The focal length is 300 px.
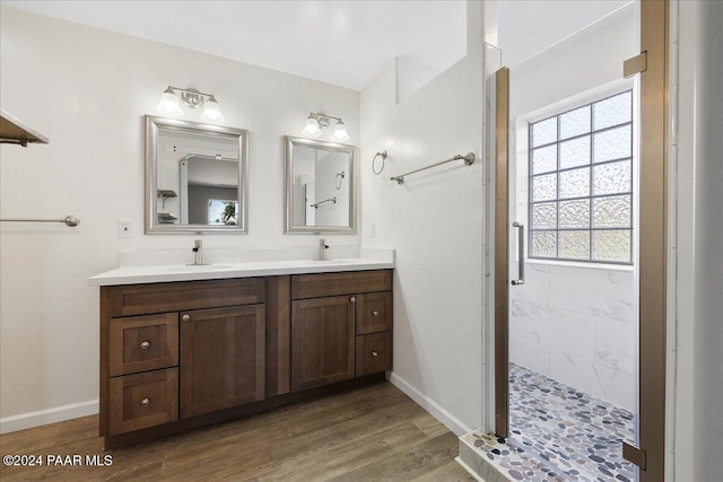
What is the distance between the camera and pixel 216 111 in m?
2.14

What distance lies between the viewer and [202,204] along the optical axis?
2223 mm

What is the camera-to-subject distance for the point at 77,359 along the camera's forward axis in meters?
1.89

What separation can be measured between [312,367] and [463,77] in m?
1.98

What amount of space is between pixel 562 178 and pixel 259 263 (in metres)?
2.40

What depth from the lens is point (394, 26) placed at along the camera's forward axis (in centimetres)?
192

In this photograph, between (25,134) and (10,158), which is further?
(10,158)

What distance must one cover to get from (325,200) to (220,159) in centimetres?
86

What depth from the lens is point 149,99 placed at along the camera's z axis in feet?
6.75

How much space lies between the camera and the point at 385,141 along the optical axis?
239 cm

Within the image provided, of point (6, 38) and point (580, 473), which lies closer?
point (580, 473)

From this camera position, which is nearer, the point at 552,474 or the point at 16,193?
the point at 552,474

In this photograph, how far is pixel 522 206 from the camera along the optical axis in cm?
259

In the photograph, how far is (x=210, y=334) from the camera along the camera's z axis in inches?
68.1

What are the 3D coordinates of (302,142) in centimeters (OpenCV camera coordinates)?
(-49, -82, 252)

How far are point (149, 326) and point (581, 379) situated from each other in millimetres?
2707

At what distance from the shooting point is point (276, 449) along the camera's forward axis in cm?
158

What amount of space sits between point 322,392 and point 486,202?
165 cm

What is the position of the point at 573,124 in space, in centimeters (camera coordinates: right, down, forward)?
(157, -86, 225)

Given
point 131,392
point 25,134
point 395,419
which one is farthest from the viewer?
point 395,419

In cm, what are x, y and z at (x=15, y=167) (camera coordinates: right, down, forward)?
(-200, -42, 175)

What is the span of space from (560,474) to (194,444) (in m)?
1.78

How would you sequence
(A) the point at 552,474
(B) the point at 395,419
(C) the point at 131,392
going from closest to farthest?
(A) the point at 552,474
(C) the point at 131,392
(B) the point at 395,419
